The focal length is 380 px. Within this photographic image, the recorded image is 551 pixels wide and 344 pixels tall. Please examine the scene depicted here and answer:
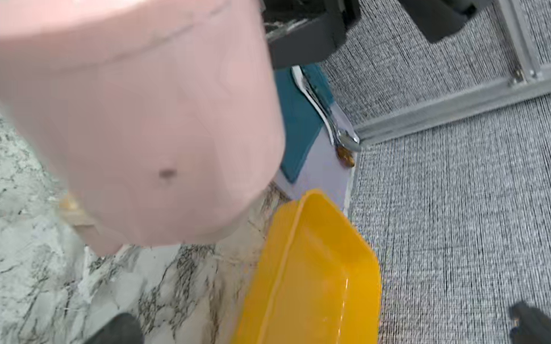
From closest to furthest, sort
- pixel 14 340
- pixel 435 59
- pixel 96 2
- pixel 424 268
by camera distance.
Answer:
pixel 96 2
pixel 14 340
pixel 424 268
pixel 435 59

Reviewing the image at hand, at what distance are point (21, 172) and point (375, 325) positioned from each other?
0.50 metres

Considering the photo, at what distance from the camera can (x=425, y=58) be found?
2.449ft

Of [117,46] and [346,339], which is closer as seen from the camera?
[117,46]

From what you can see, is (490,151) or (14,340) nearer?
(14,340)

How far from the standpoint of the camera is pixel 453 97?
0.79 m

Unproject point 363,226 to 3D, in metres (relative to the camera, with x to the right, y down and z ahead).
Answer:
(0.193, 0.105, 0.816)

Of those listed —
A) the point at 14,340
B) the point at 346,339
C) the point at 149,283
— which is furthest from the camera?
the point at 346,339

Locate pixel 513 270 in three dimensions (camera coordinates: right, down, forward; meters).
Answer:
(0.376, 0.143, 0.575)

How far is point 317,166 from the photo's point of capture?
29.19 inches

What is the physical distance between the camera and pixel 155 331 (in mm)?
445

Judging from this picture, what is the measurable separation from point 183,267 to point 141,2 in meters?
0.44

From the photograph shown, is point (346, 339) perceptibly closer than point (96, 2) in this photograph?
No

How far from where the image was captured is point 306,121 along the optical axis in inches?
28.62

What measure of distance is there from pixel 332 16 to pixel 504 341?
560 millimetres

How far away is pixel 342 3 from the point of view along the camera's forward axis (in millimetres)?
172

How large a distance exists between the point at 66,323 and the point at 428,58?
707mm

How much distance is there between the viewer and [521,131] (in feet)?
2.25

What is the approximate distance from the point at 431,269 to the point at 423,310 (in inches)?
2.68

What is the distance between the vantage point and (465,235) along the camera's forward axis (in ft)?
2.16

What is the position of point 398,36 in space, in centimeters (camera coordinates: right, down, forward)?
(25.3, -26.0, 72.9)

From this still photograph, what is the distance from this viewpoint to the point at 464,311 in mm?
597

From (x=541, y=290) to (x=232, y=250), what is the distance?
0.45m
